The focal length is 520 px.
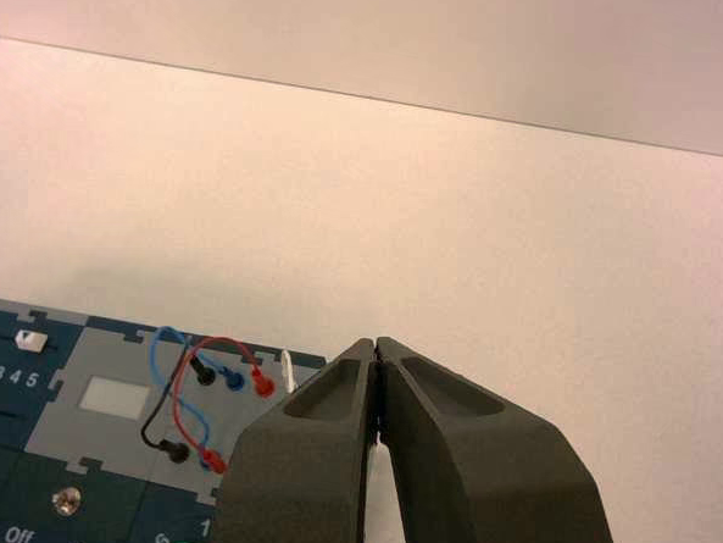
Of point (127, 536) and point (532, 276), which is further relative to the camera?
point (532, 276)

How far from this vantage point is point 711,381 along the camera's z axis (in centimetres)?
44.0

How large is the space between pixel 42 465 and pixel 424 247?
14.59 inches

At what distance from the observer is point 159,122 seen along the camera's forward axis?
0.657m

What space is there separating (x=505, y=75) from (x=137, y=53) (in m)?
0.499

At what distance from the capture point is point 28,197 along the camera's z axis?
602 mm

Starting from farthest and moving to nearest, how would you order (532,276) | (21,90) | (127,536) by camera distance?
(21,90) > (532,276) > (127,536)

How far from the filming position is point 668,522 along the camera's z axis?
0.386 meters

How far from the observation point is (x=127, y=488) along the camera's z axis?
337 mm

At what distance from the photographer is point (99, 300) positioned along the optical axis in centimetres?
51.8

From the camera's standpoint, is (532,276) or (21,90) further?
(21,90)

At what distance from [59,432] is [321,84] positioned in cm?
48.4

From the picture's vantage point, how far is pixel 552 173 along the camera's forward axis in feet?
1.868

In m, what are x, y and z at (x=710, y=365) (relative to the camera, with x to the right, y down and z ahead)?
(0.296, 0.080, 0.446)

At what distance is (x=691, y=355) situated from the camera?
0.452m

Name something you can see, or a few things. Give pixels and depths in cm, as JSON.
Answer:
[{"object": "box", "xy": [17, 463], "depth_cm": 34.9}]

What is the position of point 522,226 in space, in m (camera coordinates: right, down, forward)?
(0.164, -0.046, 0.534)

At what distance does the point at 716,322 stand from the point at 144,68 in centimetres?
74.8
